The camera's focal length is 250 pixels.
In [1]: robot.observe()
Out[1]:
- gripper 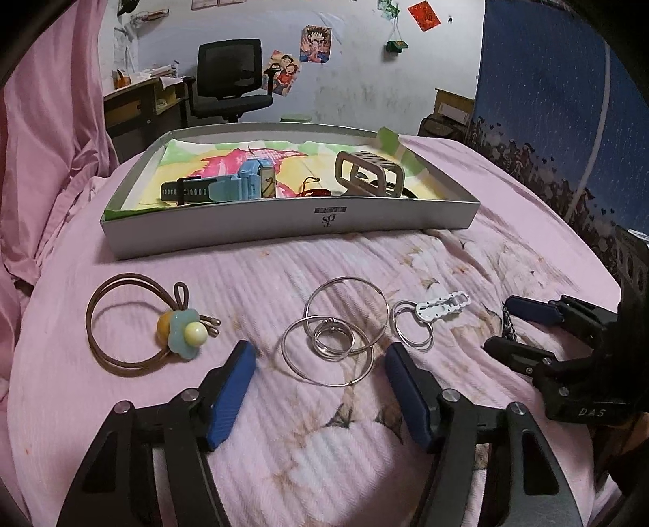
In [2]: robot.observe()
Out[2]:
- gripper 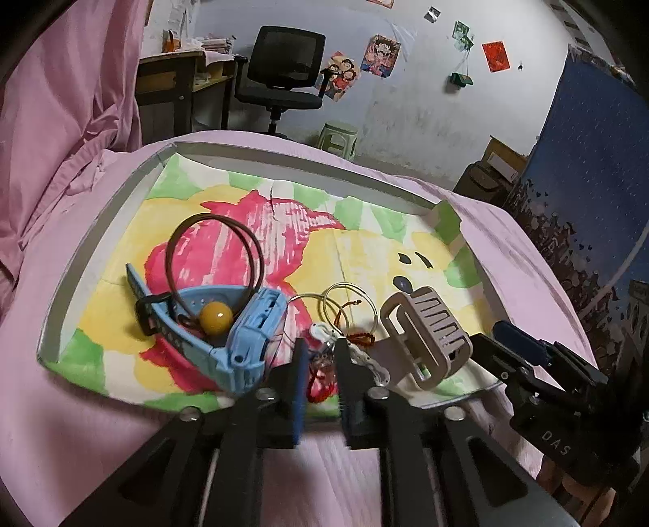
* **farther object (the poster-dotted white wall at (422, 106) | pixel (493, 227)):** the poster-dotted white wall at (422, 106)
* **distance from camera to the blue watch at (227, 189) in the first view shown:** 153 mm
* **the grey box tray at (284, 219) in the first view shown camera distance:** 162 mm
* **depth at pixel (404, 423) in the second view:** 63 mm
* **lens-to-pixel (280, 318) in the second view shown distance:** 111 mm
